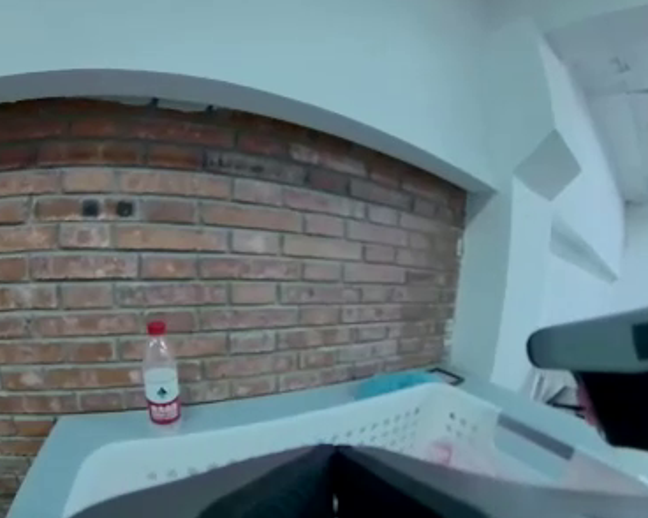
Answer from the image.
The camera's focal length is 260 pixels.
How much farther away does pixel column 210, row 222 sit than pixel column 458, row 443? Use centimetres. Pixel column 210, row 222 is more remote from the camera than pixel column 458, row 443 by 34.3 centimetres.
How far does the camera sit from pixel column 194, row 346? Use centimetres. In camera coordinates, pixel column 194, row 346 has a depth of 53.7 centimetres.
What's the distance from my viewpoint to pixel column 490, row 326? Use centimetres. The range from the camera to pixel column 490, row 326 is 83.3 centimetres.
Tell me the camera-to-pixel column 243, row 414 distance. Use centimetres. The z-distance from the camera to pixel column 243, row 414 is 51.6 centimetres.
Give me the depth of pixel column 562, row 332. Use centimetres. The distance from the camera to pixel column 562, row 332 is 11.7 centimetres.
